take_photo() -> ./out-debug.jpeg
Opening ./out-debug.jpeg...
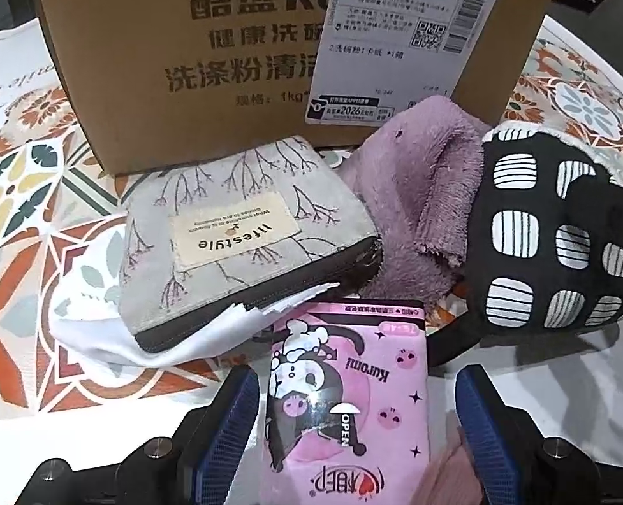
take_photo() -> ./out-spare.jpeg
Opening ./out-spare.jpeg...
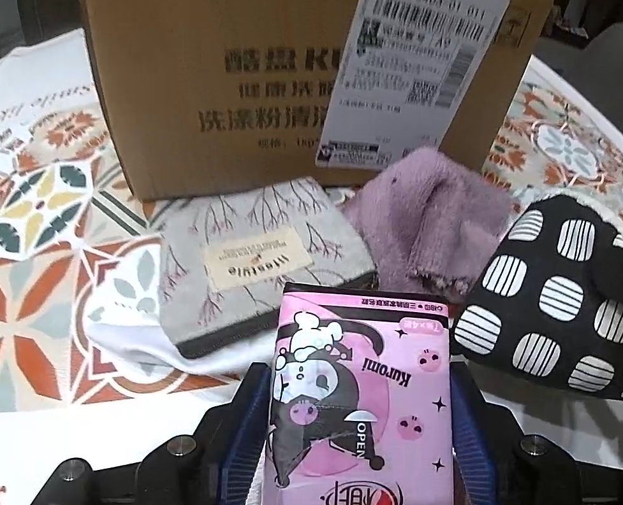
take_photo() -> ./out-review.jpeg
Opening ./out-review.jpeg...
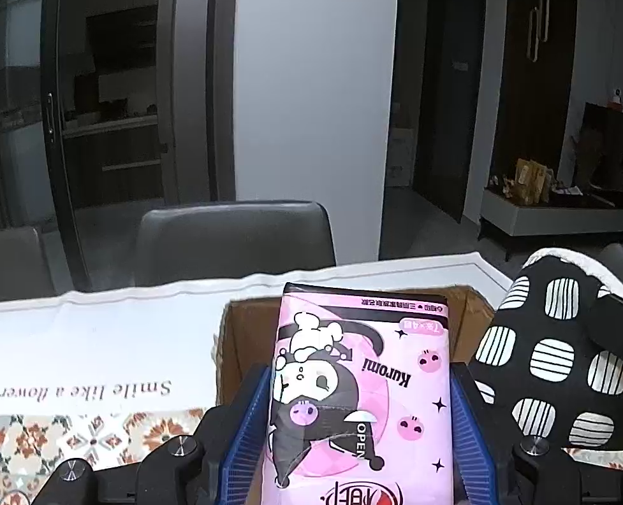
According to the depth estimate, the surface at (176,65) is 53.9 inches from the camera.
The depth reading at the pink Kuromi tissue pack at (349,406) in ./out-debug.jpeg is 4.3 inches.
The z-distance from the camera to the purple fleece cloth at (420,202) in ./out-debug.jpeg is 5.3 inches.
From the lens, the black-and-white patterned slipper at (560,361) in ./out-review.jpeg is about 4.7 inches away.
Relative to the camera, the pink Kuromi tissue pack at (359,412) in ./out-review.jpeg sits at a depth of 3.7 inches.
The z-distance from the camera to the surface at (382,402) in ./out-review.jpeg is 3.8 inches.
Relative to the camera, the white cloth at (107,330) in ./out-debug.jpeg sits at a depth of 5.1 inches.
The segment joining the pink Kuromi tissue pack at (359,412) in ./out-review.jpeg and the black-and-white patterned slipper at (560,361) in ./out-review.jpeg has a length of 3.3 inches.
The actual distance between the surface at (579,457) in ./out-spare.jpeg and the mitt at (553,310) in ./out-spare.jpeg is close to 3.7 inches.
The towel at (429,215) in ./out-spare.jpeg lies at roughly 6.6 inches from the camera.
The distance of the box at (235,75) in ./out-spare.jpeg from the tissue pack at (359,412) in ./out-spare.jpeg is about 6.1 inches.
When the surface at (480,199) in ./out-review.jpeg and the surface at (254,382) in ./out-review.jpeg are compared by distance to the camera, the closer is the surface at (254,382) in ./out-review.jpeg.
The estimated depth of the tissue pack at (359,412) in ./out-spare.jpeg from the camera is 3.9 inches.
